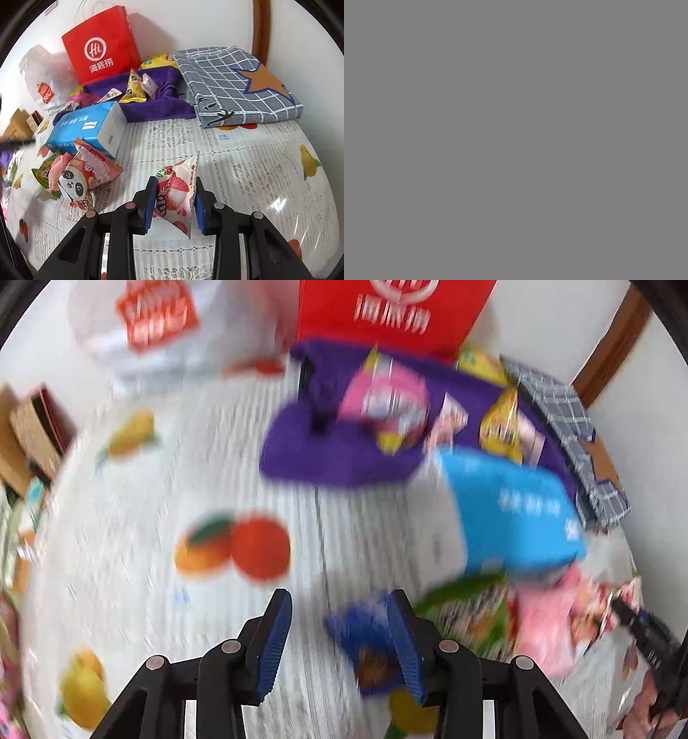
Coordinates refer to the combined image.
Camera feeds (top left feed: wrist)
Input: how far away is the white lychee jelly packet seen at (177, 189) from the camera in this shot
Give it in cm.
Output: 9.8cm
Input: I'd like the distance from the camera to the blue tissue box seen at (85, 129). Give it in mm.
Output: 158mm
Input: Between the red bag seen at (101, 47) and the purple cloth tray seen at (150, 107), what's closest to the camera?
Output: the purple cloth tray
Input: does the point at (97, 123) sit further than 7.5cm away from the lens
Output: yes
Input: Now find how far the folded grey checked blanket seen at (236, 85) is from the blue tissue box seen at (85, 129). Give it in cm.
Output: 30.4cm
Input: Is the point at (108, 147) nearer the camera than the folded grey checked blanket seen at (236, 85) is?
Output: yes
